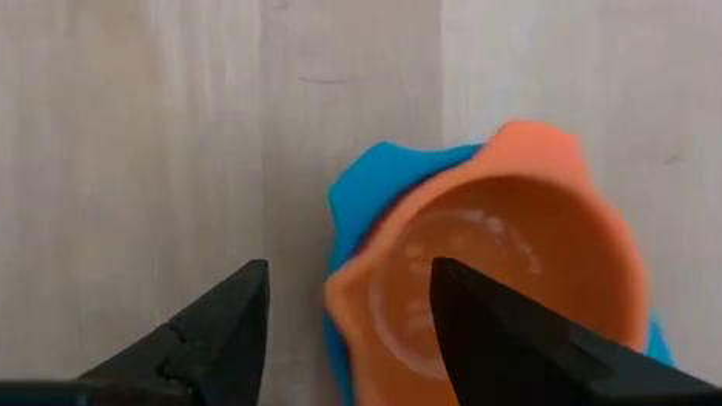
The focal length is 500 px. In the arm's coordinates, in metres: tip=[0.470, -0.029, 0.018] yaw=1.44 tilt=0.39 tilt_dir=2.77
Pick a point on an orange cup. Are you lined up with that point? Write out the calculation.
Orange cup: at (511, 213)
Spot straight below the gripper: (349, 279)
Offset right in the image ≈ 0.037 m
Offset up in the image ≈ 0.014 m
Image right, in the arm's axes = (cos(yaw), sin(yaw)) = (cos(1.44), sin(1.44)) = (0.130, 0.991)
Image up, in the arm's axes = (-sin(yaw), cos(yaw)) = (-0.991, 0.130)
Move = offset right × image right + offset up × image up = 0.037 × (0.130, 0.991) + 0.014 × (-0.991, 0.130) = (-0.009, 0.038) m
Target = tip + move = (0.470, -0.029) + (-0.009, 0.038) = (0.461, 0.009) m
Distance to move = √((-0.009)² + 0.038²) = 0.039 m
Lined up (within 0.02 m)? 0.039 ≥ 0.02, so no
